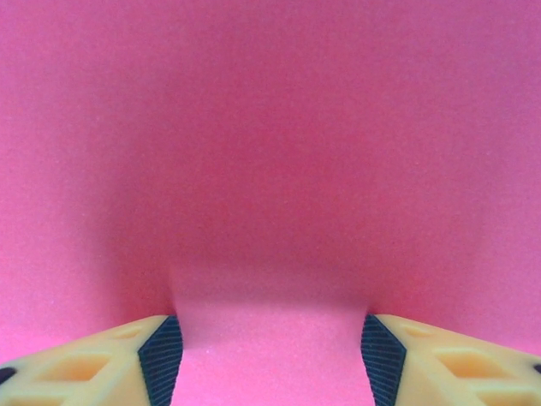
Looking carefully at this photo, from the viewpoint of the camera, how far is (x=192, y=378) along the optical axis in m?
0.098

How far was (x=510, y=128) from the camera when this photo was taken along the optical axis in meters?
0.071

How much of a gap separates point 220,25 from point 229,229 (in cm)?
4.3

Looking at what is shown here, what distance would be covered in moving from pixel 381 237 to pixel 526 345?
56 millimetres

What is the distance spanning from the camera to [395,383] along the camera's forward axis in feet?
0.244

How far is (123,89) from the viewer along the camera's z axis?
6.7 centimetres

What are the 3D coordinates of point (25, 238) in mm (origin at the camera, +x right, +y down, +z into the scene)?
(-60, 9, 80)

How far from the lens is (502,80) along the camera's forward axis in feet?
0.219

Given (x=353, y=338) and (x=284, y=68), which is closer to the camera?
(x=284, y=68)

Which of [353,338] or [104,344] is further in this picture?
[353,338]

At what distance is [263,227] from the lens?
79mm

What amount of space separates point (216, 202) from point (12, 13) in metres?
0.052

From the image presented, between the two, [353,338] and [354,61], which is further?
[353,338]

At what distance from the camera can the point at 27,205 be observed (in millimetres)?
77

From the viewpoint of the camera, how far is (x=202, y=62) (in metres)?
0.065

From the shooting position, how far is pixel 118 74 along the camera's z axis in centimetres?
6.6

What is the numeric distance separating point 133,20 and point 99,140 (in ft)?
0.083

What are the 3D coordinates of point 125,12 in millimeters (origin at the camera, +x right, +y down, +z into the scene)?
(-27, -36, 62)

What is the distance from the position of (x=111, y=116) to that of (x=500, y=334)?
112mm

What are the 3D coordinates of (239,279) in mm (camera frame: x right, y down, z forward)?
(-8, 19, 85)
